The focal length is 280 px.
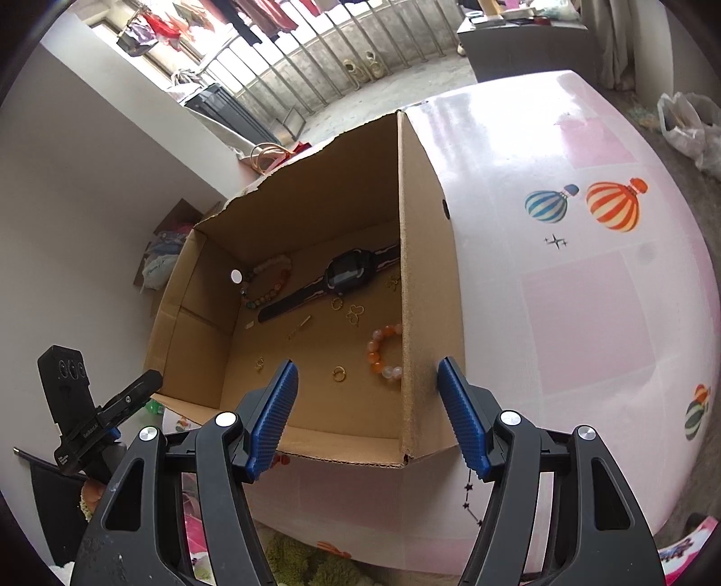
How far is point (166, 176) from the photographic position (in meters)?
0.846

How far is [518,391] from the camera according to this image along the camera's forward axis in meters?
0.165

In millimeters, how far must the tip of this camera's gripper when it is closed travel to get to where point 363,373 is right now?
104

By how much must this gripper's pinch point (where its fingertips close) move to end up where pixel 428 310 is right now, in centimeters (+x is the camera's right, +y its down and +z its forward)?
(2.8, -2.9, 0.2)

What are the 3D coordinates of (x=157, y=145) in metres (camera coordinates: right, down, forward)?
(-0.808, -0.575, 0.709)

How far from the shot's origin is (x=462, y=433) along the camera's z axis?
3.35 inches

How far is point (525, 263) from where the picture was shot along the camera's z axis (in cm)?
20.0

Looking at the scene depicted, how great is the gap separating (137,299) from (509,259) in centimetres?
148.8

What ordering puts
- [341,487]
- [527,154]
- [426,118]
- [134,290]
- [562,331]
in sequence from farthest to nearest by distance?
[134,290] > [426,118] > [527,154] > [341,487] > [562,331]

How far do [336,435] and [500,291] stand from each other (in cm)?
17.7

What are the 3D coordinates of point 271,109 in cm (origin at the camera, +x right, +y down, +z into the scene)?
(-80.0, -153.9, 181.2)

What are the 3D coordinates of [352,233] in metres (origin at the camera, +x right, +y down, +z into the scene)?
(-0.018, -0.070, 0.306)

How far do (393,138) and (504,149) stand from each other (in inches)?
5.74

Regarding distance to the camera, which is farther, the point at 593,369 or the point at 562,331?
the point at 562,331

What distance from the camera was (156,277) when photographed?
90.3 centimetres

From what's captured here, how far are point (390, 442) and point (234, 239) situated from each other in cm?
29.8

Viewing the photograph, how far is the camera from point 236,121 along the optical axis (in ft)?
3.922

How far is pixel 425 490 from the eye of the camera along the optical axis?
16.4 centimetres

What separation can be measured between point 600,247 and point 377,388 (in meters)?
0.224

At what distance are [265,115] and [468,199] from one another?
2.332 meters

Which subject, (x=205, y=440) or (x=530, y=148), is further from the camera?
(x=530, y=148)

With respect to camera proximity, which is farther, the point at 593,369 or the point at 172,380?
the point at 172,380

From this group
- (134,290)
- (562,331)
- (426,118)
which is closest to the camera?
(562,331)

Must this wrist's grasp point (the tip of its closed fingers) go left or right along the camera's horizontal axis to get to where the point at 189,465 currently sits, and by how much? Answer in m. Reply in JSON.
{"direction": "left", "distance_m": 0.057}

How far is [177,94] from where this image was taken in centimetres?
115.2

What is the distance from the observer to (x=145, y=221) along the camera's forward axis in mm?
1017

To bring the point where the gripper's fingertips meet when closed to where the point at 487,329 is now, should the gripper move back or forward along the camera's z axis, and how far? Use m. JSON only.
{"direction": "forward", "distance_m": 0.067}
